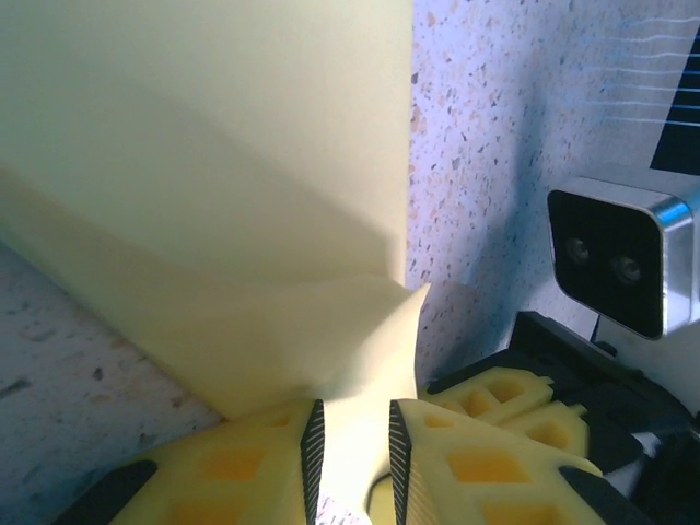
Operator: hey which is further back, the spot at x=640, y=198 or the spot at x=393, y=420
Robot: the spot at x=640, y=198
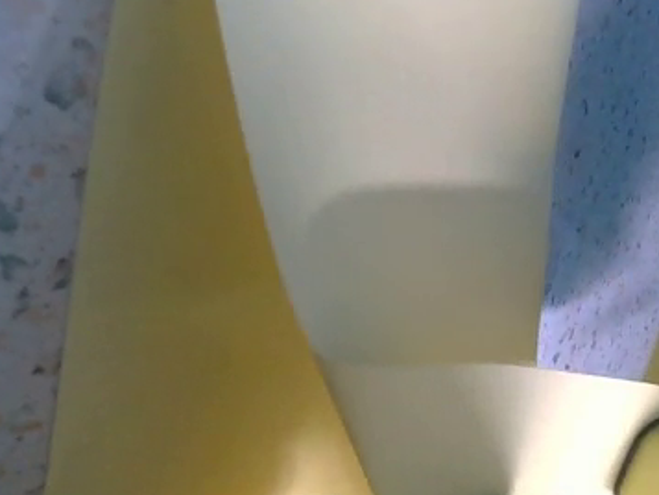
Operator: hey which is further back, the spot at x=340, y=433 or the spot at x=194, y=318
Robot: the spot at x=340, y=433
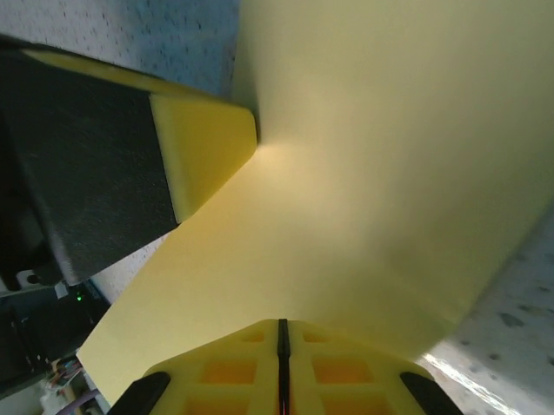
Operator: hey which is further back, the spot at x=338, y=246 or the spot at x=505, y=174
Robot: the spot at x=338, y=246
